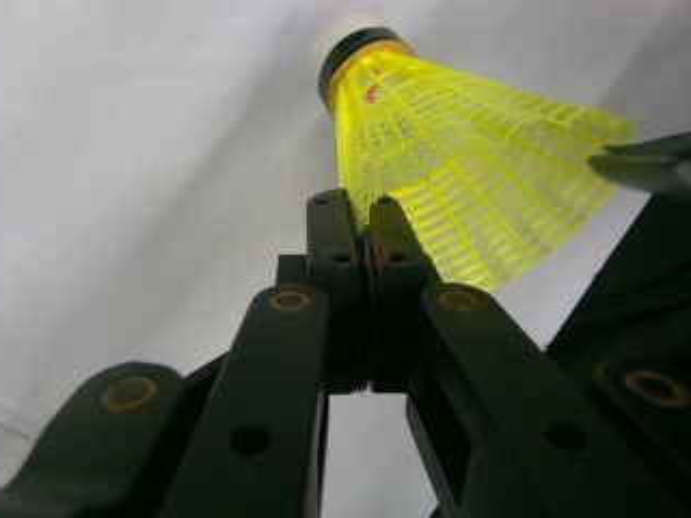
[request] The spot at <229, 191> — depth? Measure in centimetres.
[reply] 16.1 centimetres
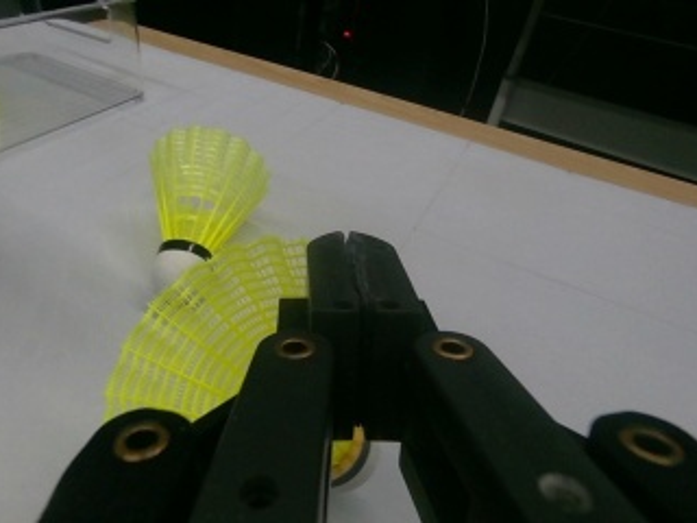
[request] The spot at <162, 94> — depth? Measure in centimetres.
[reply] 38.7 centimetres
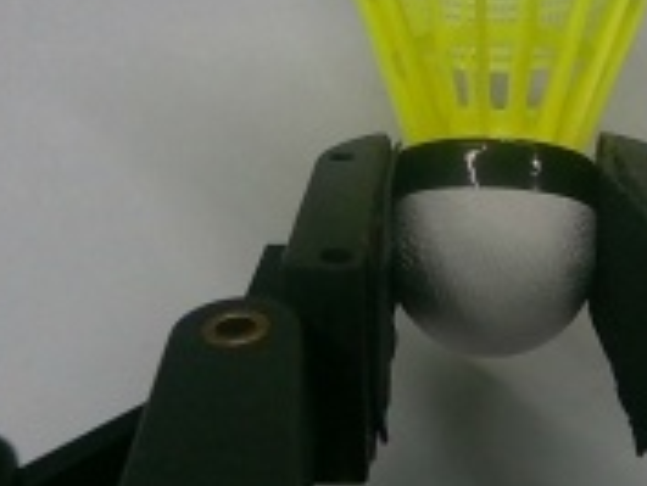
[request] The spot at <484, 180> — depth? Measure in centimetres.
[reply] 7.7 centimetres
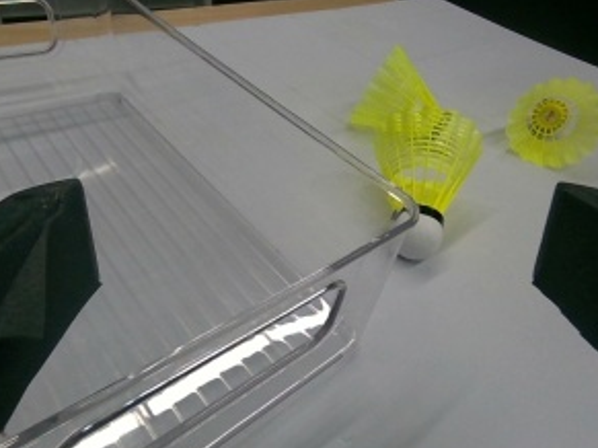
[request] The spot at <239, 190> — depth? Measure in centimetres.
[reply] 25.1 centimetres
